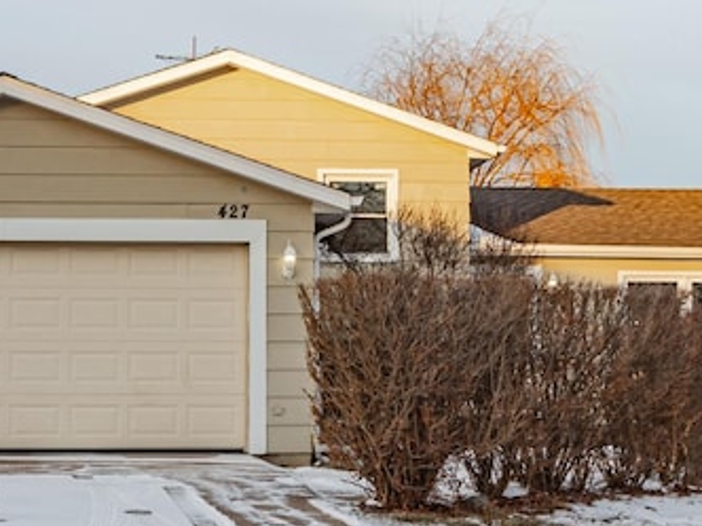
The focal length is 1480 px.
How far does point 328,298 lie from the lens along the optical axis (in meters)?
10.5

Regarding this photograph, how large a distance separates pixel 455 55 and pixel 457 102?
1241 millimetres

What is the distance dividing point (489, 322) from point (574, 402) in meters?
1.14

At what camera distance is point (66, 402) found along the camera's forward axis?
14.4 metres

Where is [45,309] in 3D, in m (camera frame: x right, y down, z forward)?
(-3.01, 0.46, 14.45)

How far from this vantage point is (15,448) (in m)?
14.3

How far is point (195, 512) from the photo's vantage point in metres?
10.5

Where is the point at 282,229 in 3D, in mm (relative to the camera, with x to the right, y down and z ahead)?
(-681, -335, 14654)

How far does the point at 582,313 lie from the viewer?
36.6ft

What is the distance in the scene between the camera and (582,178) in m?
34.6

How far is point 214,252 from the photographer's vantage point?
1467cm

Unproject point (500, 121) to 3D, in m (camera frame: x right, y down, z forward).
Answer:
(3.57, -3.40, 35.72)

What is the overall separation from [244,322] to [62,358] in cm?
182

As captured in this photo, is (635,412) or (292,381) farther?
(292,381)

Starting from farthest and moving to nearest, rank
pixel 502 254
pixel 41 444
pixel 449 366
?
pixel 502 254 → pixel 41 444 → pixel 449 366

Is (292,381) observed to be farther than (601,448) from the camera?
Yes

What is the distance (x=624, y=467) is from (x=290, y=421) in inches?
144

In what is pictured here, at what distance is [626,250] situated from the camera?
67.2ft

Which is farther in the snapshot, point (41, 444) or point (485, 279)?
point (41, 444)

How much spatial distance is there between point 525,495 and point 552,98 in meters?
24.8

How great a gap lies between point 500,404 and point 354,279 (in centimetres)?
134

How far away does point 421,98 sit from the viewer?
3640cm

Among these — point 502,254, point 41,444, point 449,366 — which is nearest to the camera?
point 449,366
